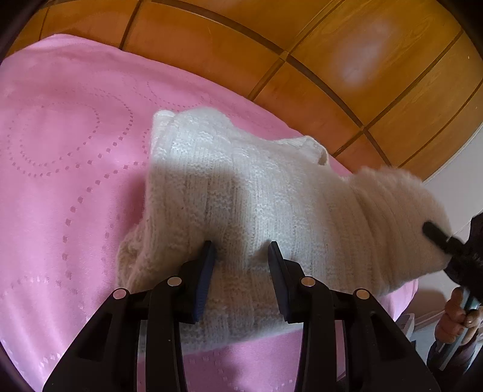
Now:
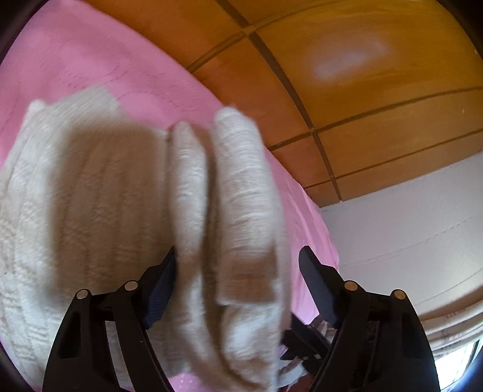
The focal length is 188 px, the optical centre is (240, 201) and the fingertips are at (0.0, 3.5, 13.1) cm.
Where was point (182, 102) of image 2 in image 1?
[260, 122]
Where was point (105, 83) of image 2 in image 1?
[207, 107]
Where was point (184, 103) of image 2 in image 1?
[261, 122]
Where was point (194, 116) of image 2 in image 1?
[275, 132]
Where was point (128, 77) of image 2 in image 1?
[215, 105]
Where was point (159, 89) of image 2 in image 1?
[241, 114]
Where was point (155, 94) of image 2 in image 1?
[241, 117]
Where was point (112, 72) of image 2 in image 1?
[202, 102]
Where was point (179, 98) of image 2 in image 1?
[256, 120]
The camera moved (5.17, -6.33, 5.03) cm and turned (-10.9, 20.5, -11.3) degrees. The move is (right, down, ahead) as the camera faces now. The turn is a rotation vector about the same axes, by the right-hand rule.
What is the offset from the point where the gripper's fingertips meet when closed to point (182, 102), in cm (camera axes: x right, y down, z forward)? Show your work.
Match in image 1: (260, 122)
Lens distortion: too large to triangulate
Estimated depth ≈ 27.1 cm
Right of the camera ≈ -9.8 cm
Down from the camera ≈ -16.7 cm
Offset = (right, down, depth) − fingertips = (-9.8, -16.7, 27.1) − (0.0, 3.5, 13.1) = (-9.8, -20.2, 14.0) cm
Between the fingers? no
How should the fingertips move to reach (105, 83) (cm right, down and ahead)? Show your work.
Match in image 1: (207, 107)
Lens distortion: too large to triangulate
Estimated depth ≈ 14.6 cm
Right of the camera ≈ -16.3 cm
Down from the camera ≈ -14.2 cm
Offset = (right, down, depth) − fingertips = (-16.3, -14.2, 14.6) − (0.0, 3.5, 13.1) = (-16.3, -17.7, 1.5) cm
Between the fingers? no
